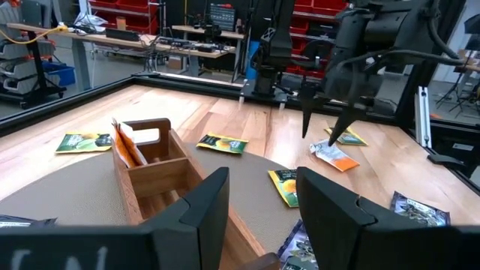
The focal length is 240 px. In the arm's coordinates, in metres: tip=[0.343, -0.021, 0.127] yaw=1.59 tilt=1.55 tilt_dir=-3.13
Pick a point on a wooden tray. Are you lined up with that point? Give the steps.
Wooden tray: at (154, 183)
Spot straight below the gripper: below the image
Error right in the image ≈ -0.091 m
Error up in the image ≈ 0.130 m
Image right, in the arm's axes = (cos(yaw), sin(yaw)) = (cos(1.59), sin(1.59)) = (-0.019, 1.000)
Image up, in the arm's axes = (-sin(yaw), cos(yaw)) = (-1.000, -0.019)
Move = error right * image right + error up * image up = -0.091 * (-0.019, 1.000) + 0.130 * (-1.000, -0.019) = (-0.128, -0.093) m
Target = tip + move = (0.343, -0.021) + (-0.128, -0.093) = (0.215, -0.114) m
Length of the move = sqrt((-0.128)^2 + (-0.093)^2) = 0.158 m
Lined up (within 0.02 m)? 0.158 >= 0.02, so no
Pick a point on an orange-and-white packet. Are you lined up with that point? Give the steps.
Orange-and-white packet: at (331, 154)
Spot straight below the gripper: below the image
Error right in the image ≈ 0.167 m
Error up in the image ≈ 0.299 m
Image right, in the arm's axes = (cos(yaw), sin(yaw)) = (cos(1.59), sin(1.59)) = (-0.019, 1.000)
Image up, in the arm's axes = (-sin(yaw), cos(yaw)) = (-1.000, -0.019)
Move = error right * image right + error up * image up = 0.167 * (-0.019, 1.000) + 0.299 * (-1.000, -0.019) = (-0.302, 0.161) m
Target = tip + move = (0.343, -0.021) + (-0.302, 0.161) = (0.041, 0.140) m
Length of the move = sqrt((-0.302)^2 + 0.161^2) = 0.342 m
Lined up (within 0.02 m)? 0.342 >= 0.02, so no
